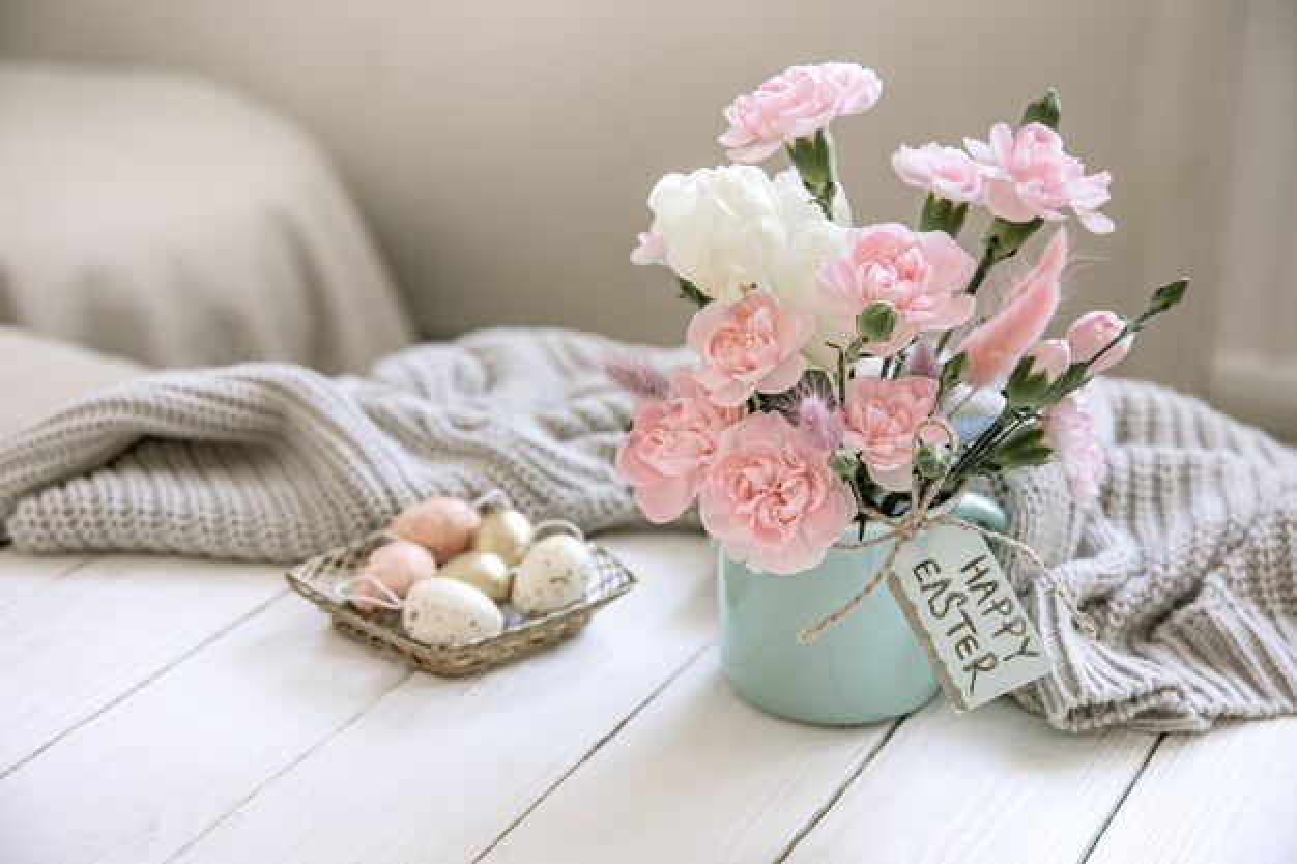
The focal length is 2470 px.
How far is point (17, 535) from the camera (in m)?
1.17
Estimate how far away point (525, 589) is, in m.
1.08
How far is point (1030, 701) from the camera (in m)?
1.03
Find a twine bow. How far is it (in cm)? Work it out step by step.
Pixel: (925, 521)
Edge pixels: (833, 543), (1034, 550)
Apparent size = √((1034 - 833)² + (550 - 543)²) = 201 px
Real size ≈ 7.7 cm
Depth = focal length · real size / apparent size = 2470 · 7.7 / 201 = 94.6 cm
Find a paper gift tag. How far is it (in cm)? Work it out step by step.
Pixel: (966, 616)
Edge pixels: (920, 535), (1007, 690)
Apparent size = √((1007 - 920)² + (690 - 535)²) = 178 px
Real size ≈ 6.9 cm
Depth = focal length · real size / apparent size = 2470 · 6.9 / 178 = 95.7 cm
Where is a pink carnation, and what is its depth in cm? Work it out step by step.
Pixel: (773, 498)
Edge pixels: (734, 427), (813, 566)
Apparent size = √((813 - 734)² + (566 - 427)²) = 160 px
Real size ≈ 6.0 cm
Depth = focal length · real size / apparent size = 2470 · 6.0 / 160 = 92.6 cm
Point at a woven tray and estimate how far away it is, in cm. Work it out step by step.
Pixel: (454, 655)
Edge pixels: (293, 589), (628, 589)
Apparent size = 628 - 293 = 335 px
Real size ≈ 14.7 cm
Depth = focal length · real size / apparent size = 2470 · 14.7 / 335 = 108.4 cm
